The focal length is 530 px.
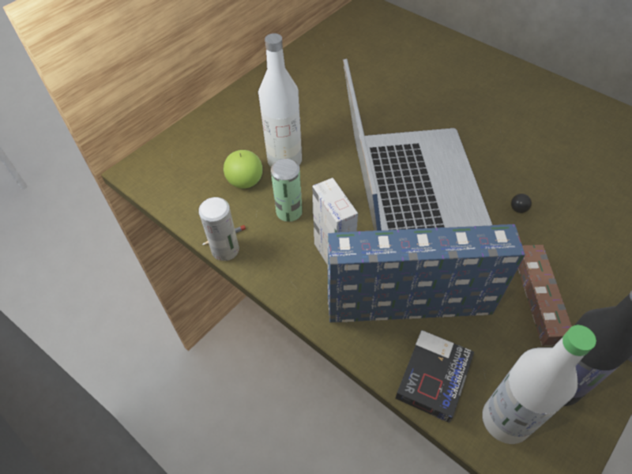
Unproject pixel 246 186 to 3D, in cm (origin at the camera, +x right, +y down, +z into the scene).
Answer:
(-14.5, -10.4, 109.4)

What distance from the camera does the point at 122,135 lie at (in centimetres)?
114.2

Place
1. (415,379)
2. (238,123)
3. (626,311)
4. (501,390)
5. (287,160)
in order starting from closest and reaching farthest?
(626,311) → (501,390) → (415,379) → (287,160) → (238,123)

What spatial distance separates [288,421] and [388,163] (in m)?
1.02

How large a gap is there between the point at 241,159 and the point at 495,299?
55.4cm

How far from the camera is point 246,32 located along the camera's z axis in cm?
127.0

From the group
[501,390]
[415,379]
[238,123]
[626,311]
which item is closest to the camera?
[626,311]

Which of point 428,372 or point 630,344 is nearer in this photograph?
point 630,344

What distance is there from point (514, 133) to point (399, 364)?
2.083 ft

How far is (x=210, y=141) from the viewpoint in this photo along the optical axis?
1.21 m

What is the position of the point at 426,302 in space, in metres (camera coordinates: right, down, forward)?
(0.188, 0.111, 0.892)

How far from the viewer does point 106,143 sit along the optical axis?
3.676 ft

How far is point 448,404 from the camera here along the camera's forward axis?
2.691 feet

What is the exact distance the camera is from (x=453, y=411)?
2.670ft

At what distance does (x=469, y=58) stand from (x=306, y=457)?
4.210 ft

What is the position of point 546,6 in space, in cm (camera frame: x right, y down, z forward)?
(53.9, -53.9, 123.7)

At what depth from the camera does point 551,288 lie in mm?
927

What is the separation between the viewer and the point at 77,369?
6.153ft

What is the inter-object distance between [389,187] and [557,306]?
0.39m

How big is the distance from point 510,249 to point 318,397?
3.858 feet

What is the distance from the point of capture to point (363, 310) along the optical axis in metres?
0.90

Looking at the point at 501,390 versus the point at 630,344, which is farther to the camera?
the point at 501,390
